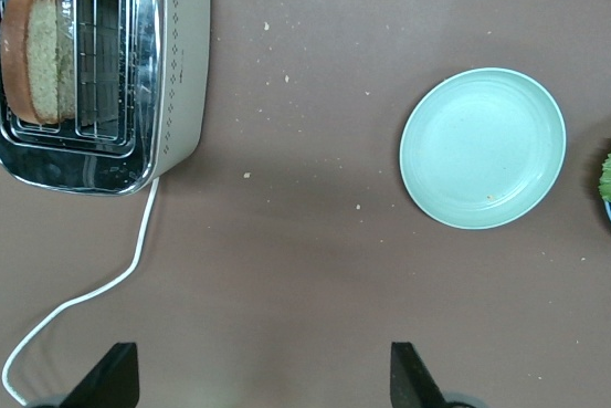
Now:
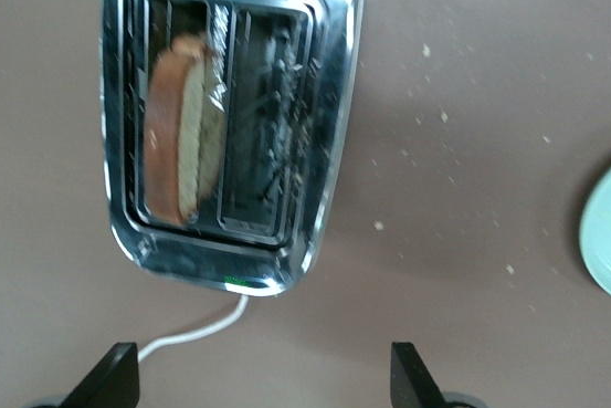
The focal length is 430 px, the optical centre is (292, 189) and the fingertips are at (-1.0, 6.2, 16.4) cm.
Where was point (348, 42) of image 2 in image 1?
out of view
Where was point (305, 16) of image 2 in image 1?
out of view
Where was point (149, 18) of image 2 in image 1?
out of view
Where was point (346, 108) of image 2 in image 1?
[164, 39]
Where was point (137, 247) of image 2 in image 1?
[12, 159]
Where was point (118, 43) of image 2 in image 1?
out of view
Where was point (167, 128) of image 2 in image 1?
[16, 37]
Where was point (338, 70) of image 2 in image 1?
[151, 7]
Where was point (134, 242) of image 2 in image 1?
[9, 155]
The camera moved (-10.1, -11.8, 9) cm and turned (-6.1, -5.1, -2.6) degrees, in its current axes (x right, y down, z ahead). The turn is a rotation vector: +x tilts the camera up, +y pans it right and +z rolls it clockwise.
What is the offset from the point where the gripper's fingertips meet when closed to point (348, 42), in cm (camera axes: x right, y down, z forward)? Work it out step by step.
In image 1: out of view, so can't triangulate
Depth ≈ 23.6 cm
Right of the camera = (x - centre x) * depth / focal length = (348 - 292) * 23.6 / 430 = 3.1 cm
Down from the camera = (y - centre y) * depth / focal length = (42 - 189) * 23.6 / 430 = -8.1 cm
Offset = (right, down, depth) - fingertips = (3.1, -8.1, 23.6) - (-1.0, 6.2, 16.4) = (4.1, -14.3, 7.2) cm
If I closed now, would that point be between the fingertips? no
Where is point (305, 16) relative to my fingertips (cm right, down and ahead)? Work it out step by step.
In image 1: out of view, so can't triangulate
Depth ≈ 23.3 cm
Right of the camera = (x - centre x) * depth / focal length = (305 - 292) * 23.3 / 430 = 0.7 cm
Down from the camera = (y - centre y) * depth / focal length = (16 - 189) * 23.3 / 430 = -9.4 cm
Offset = (right, down, depth) - fingertips = (0.7, -9.4, 23.3) - (-1.0, 6.2, 16.4) = (1.7, -15.6, 6.9) cm
If I closed now, would that point be between the fingertips? no
